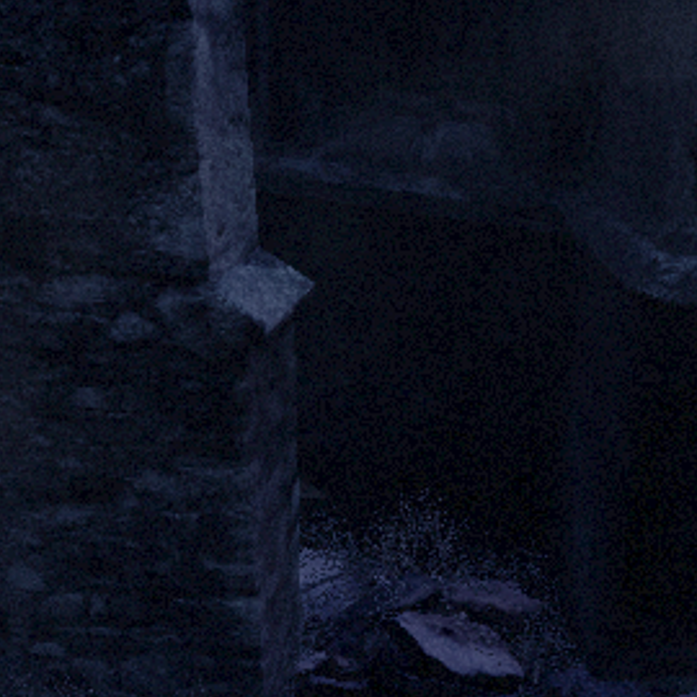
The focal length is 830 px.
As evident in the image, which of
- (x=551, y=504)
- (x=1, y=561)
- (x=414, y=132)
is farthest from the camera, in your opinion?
(x=414, y=132)

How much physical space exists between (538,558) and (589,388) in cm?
138

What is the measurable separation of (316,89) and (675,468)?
10.1ft

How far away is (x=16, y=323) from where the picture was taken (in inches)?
126

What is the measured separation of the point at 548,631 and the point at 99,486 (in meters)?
2.33

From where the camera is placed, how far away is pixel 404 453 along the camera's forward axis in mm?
4964

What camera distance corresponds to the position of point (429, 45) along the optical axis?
16.0 ft

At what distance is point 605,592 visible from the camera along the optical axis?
3.60 metres

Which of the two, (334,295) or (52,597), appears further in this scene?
(334,295)

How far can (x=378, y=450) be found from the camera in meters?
5.04

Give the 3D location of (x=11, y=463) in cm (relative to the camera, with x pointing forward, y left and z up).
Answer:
(344, 126, -43)

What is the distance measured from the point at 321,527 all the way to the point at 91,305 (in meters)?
2.55

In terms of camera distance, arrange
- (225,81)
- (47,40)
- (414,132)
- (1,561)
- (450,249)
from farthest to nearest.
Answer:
(414,132) > (450,249) > (1,561) > (225,81) > (47,40)

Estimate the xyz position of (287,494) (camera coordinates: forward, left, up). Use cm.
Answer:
(380, 24, -64)

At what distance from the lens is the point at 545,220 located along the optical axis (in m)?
4.16

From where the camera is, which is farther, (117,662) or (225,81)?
(117,662)

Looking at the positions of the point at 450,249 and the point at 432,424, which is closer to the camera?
the point at 450,249

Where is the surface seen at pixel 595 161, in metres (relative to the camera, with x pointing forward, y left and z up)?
(4.19, -1.32, 1.00)

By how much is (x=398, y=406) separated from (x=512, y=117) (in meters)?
1.83

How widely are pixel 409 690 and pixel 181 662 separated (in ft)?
3.21

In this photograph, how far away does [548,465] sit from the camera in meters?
4.57

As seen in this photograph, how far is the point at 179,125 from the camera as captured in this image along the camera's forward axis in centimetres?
283

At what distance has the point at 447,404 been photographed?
15.4 feet
